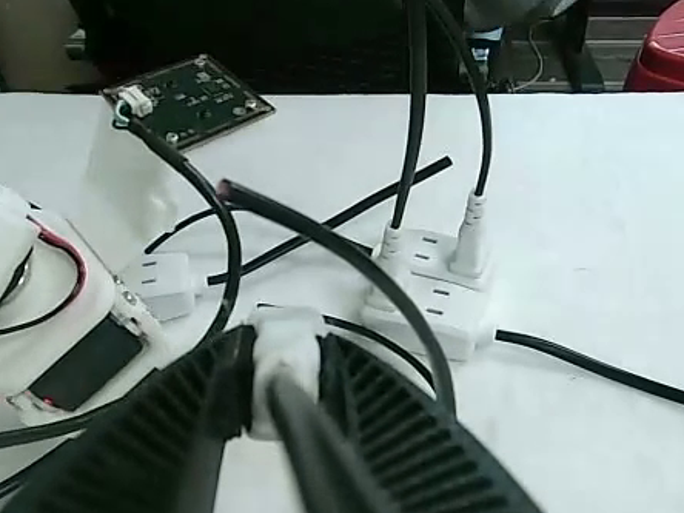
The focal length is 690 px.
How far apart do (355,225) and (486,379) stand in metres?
0.114

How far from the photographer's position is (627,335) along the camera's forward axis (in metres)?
0.306

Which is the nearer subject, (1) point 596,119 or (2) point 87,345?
(2) point 87,345

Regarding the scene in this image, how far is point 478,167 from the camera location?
399 mm

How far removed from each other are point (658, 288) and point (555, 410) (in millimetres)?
90

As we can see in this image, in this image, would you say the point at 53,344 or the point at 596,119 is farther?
the point at 596,119

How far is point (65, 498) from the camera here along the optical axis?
0.083 m

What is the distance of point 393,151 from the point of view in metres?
0.412

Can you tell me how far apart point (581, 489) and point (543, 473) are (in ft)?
0.045

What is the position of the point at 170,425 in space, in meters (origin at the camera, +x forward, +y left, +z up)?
(0.100, 0.025, -0.024)

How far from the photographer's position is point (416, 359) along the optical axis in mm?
295

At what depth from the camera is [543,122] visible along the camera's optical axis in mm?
429

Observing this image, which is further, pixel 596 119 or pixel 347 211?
pixel 596 119

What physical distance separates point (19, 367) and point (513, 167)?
0.940ft

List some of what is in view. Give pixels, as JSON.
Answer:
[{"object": "white plug", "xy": [285, 345]}]

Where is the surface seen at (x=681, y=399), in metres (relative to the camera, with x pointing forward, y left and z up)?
(0.279, -0.132, -0.056)

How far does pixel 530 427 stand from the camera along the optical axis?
274mm

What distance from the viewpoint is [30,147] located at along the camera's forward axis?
0.436 metres
